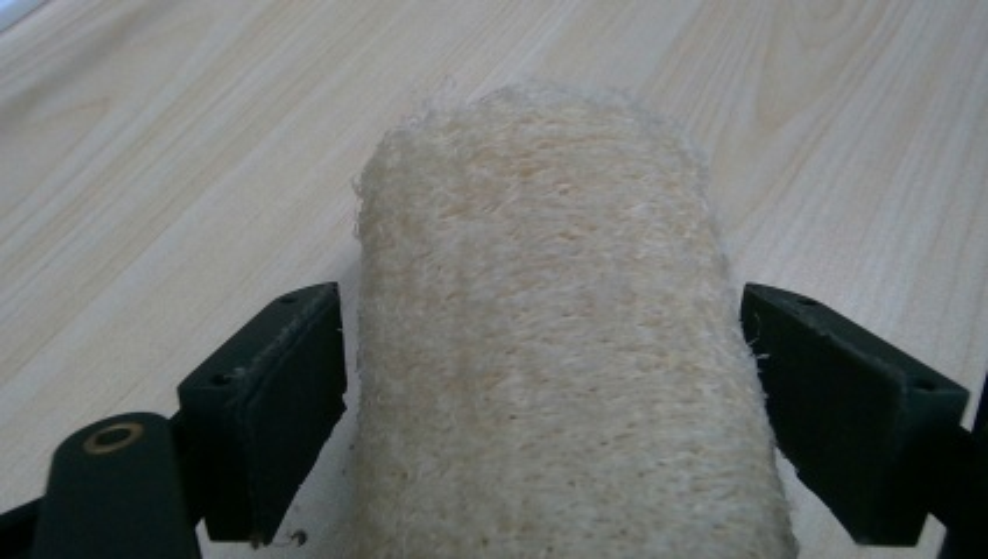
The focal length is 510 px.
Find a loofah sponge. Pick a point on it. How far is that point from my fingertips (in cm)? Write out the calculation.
Where the fingertips would meet: pixel (537, 313), depth ≈ 11.4 cm
Loofah sponge: pixel (560, 350), depth ≈ 6.0 cm
Ahead = object depth − fingertip depth = 6.0 − 11.4 = -5.4 cm
Right of the fingertips ≈ -0.2 cm
Down from the fingertips ≈ 0.1 cm
Straight-line distance = √(ahead² + right² + down²) = √((-5.4)² + (-0.2)² + 0.1²) = 5.4 cm
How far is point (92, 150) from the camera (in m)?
0.142
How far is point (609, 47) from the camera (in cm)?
15.7
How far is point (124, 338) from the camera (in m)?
0.121
